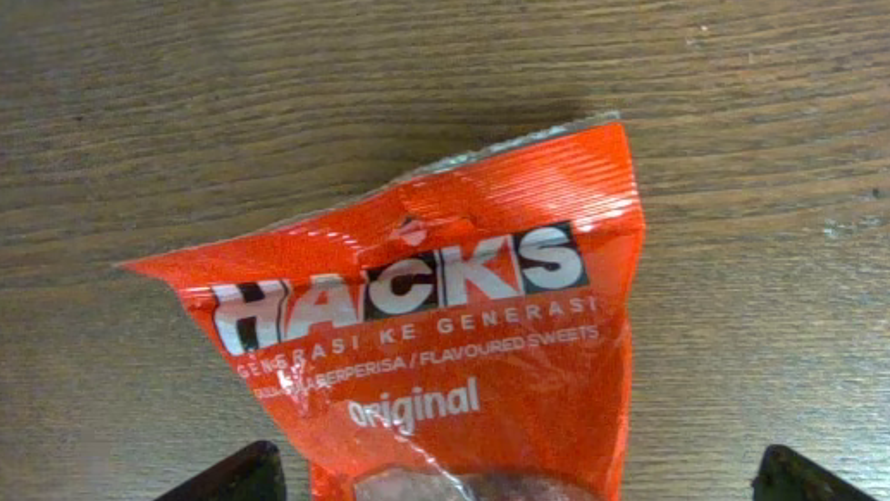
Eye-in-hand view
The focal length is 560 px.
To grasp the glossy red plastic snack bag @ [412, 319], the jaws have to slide left.
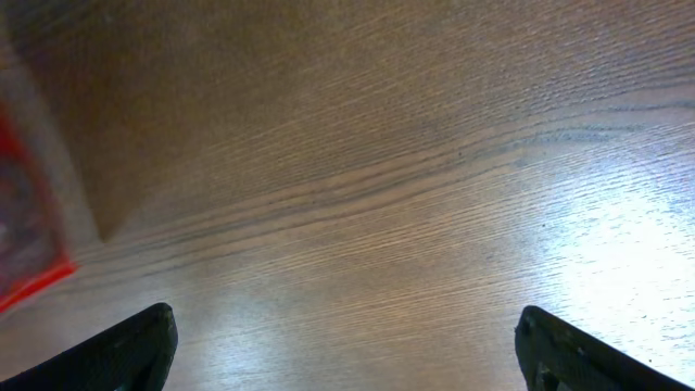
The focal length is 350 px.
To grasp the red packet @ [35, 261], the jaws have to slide left.
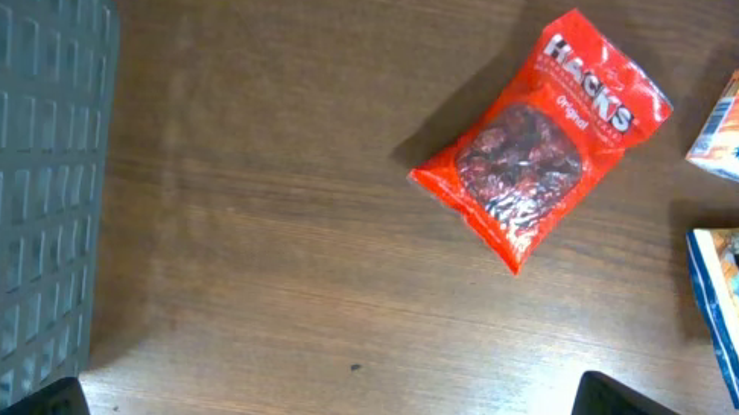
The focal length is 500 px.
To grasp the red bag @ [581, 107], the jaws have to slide right.
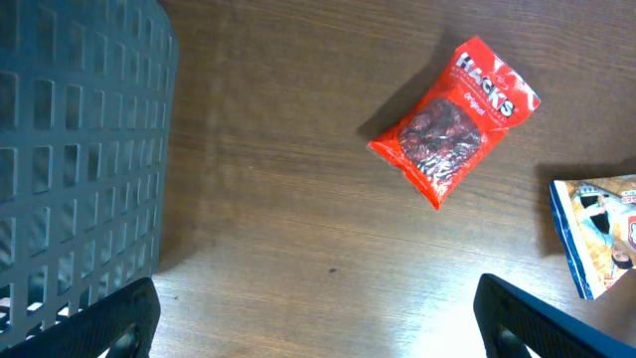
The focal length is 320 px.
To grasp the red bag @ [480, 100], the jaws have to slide right.
